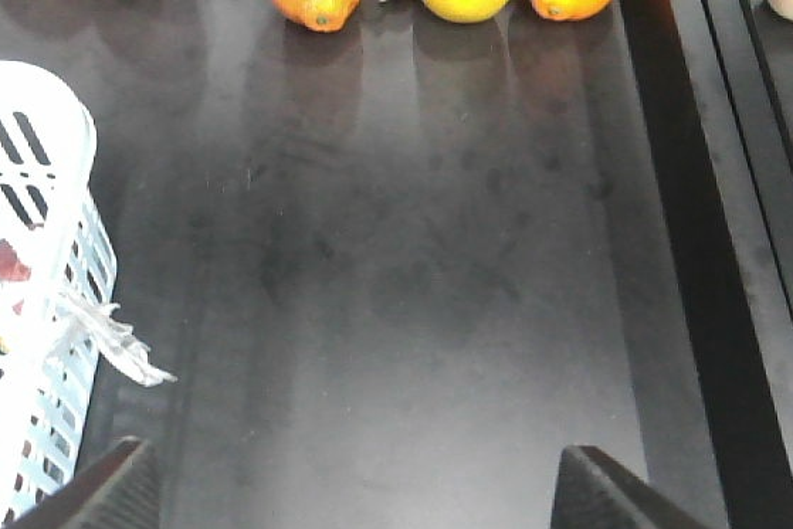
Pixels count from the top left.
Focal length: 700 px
If the image were flipped top to bottom before planning, on which side, left or right, would the basket at <30, 166> appear?
Answer:
left
If a grasp were aimed at the exact centre of this view, on which side of the gripper would the basket at <30, 166> be, right or left?
Answer:
left
